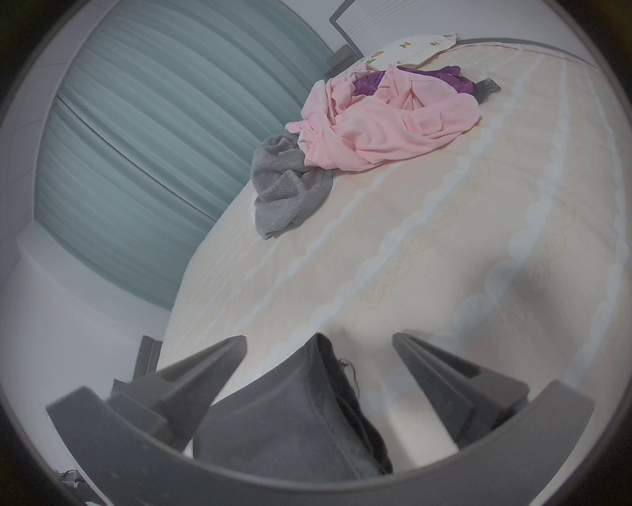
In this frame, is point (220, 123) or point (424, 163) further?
point (220, 123)

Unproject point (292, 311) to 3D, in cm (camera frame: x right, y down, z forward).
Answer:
(-2.4, 5.9, 16.6)

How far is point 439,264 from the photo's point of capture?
0.10m

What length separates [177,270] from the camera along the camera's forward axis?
5.093 ft

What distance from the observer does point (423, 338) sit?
8.4 cm

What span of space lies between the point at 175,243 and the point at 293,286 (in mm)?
1798

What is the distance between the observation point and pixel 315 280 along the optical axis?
6.59 inches

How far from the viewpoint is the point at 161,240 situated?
1300 mm

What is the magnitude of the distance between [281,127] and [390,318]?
1437mm

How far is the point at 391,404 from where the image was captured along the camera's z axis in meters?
0.07

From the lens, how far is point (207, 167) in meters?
1.11

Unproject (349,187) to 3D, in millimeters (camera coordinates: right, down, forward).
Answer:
(44, -85, 211)

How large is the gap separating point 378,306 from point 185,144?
61.89 inches

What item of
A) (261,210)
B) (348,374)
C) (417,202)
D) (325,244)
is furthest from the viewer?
(261,210)

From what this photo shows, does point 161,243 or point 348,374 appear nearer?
point 348,374

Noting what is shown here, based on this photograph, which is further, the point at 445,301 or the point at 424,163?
the point at 424,163

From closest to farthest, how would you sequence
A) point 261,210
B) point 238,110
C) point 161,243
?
point 261,210, point 238,110, point 161,243

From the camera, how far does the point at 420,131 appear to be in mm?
144

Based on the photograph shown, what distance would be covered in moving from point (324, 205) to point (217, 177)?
135.5 centimetres

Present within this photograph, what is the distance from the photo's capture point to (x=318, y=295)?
155mm

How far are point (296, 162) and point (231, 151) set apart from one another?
4.068ft

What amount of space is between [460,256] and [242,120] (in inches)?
57.68

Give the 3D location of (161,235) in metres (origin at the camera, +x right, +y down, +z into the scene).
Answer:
(-1.473, -0.167, 1.279)
